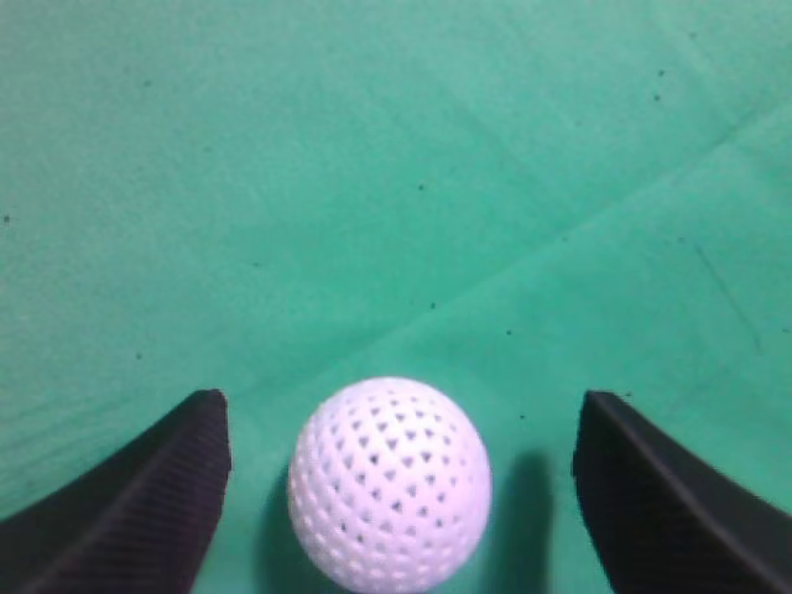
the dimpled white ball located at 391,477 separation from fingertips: 1.6 centimetres.
